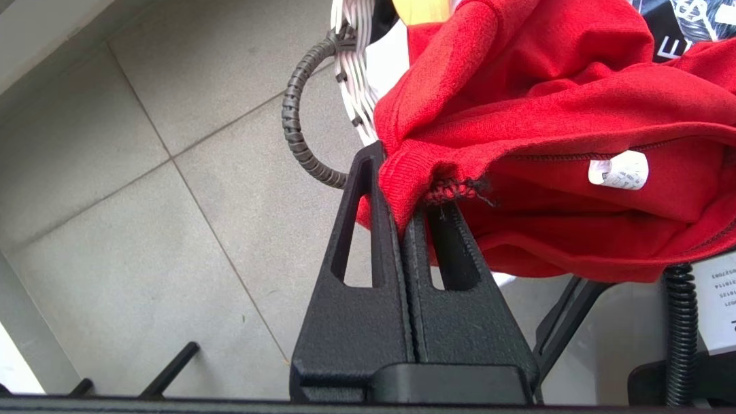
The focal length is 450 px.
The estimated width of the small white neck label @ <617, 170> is 13mm.
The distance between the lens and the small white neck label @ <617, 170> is 160mm.
